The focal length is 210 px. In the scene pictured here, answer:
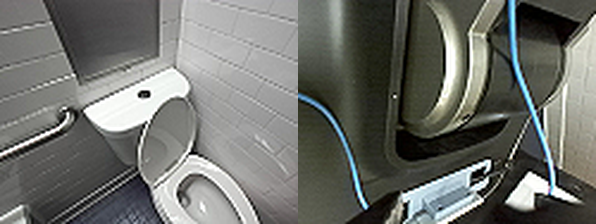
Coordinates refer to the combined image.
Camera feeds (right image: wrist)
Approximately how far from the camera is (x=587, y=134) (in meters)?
1.299

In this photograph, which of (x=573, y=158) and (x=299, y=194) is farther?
(x=573, y=158)

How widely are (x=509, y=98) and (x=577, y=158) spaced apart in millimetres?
1566

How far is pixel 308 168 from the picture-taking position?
165 mm

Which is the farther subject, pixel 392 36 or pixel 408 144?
pixel 408 144

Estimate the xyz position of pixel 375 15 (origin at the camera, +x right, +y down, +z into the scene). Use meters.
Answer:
(-0.054, -0.073, 0.158)

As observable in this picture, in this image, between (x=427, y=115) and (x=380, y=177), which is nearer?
(x=427, y=115)

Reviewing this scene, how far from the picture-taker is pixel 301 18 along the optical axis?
14.2cm

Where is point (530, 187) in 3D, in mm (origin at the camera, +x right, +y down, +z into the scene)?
(309, 281, 820)

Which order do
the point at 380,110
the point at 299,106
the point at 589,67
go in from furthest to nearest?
the point at 589,67, the point at 380,110, the point at 299,106

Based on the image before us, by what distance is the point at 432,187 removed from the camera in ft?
0.913

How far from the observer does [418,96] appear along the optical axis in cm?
16.7

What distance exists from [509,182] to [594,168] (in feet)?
3.064

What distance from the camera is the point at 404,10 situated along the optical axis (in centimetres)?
15.2

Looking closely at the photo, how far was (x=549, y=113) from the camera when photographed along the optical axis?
1.360m

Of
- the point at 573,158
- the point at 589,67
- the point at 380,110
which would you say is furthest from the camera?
the point at 573,158

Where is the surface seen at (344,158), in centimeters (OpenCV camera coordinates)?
(-9.4, 4.3, 18.6)

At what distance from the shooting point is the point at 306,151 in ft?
0.529

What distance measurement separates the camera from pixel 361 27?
0.164m

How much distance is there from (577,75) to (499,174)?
0.918m

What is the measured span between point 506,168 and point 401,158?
242 mm
